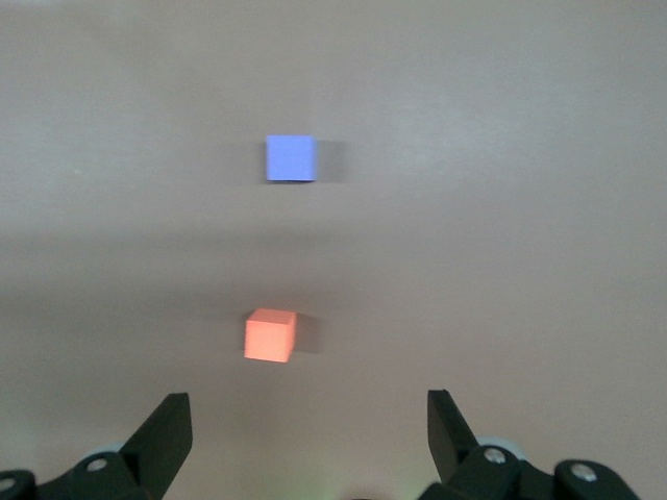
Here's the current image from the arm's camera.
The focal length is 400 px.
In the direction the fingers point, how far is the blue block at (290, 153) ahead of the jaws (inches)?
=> The blue block at (290, 153) is 15.8 in ahead.
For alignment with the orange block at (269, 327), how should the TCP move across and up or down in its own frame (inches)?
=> In the end effector's frame, pointing the fingers straight at the orange block at (269, 327) calls for a shift of 3.3 in left and 4.0 in down.
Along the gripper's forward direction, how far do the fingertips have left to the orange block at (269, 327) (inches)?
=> Around 16.7 in to go.
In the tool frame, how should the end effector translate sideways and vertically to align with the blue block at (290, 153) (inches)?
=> In the end effector's frame, pointing the fingers straight at the blue block at (290, 153) calls for a shift of 1.9 in left and 5.8 in up.
